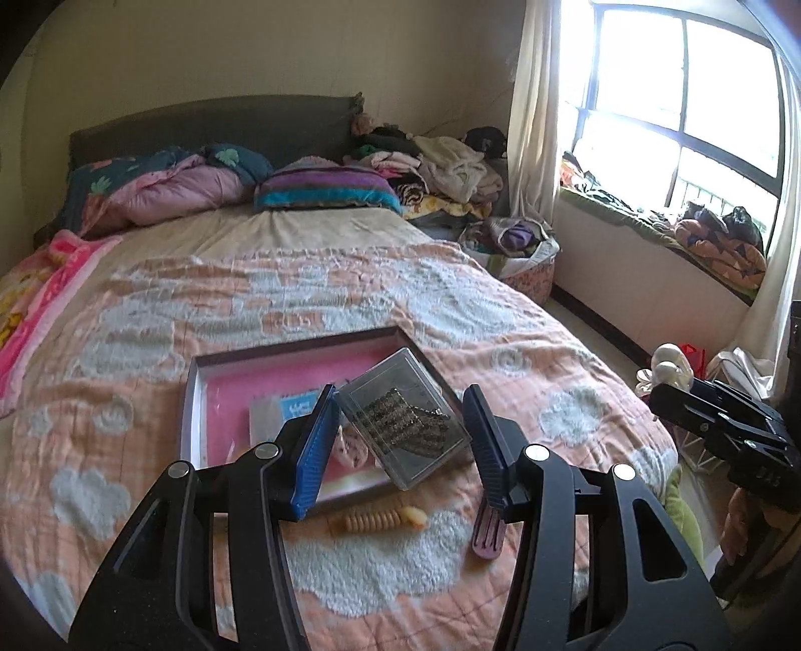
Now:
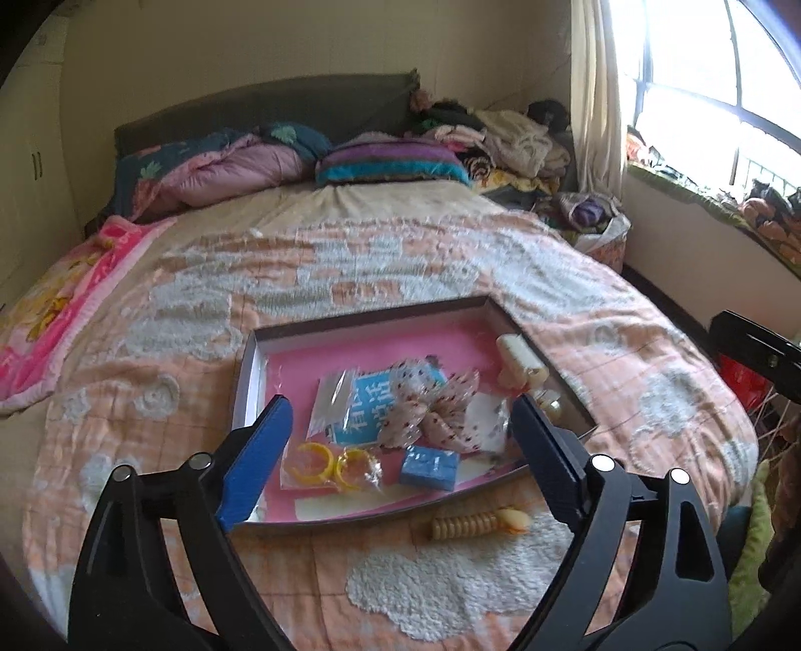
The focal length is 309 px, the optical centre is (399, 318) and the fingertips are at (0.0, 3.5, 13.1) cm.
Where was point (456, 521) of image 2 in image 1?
[365, 517]
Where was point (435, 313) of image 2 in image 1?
[351, 342]
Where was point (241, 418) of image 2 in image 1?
[187, 434]
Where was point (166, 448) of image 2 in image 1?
[126, 461]
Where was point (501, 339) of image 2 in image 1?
[405, 366]
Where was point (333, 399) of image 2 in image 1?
[265, 418]
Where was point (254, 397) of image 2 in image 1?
[197, 416]
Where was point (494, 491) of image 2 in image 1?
[399, 492]
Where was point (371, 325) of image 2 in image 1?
[296, 353]
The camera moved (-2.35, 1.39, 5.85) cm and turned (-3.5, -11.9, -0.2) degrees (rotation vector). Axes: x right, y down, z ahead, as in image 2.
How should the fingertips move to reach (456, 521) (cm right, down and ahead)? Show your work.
Match in image 1: (365, 517)
Lens distortion: large, but it mostly cancels out here
Without the rotation = (365, 517) rotated by (3.5, 11.9, 0.2) degrees = (429, 491)
Shift in y = 491 - 521 = -30 px
Pixels from centre = 491 - 318 = 173 px
Depth = (focal length × move down - pixels from centre × move ahead) / shift = (309 × 1.39 - 173 × 5.85) / (-30) = (429.51 - 1012.05) / (-30) = -582.54 / (-30) = 19.4 cm
Right of the camera ≈ 4.3 cm
Down from the camera ≈ 15.3 cm
Offset = (right, down, depth) - fingertips = (4.3, 15.3, 19.4) - (0.0, 3.5, 13.1) = (4.3, 11.8, 6.3) cm
If I closed now, would that point be between the fingertips? no
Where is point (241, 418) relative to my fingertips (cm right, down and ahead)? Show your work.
Match in image 1: (187, 434)
Lens distortion: too large to triangulate
Depth ≈ 23.8 cm
Right of the camera ≈ -14.1 cm
Down from the camera ≈ 8.9 cm
Offset = (right, down, depth) - fingertips = (-14.1, 8.9, 23.8) - (0.0, 3.5, 13.1) = (-14.1, 5.4, 10.7) cm
If I closed now, would that point be between the fingertips? no
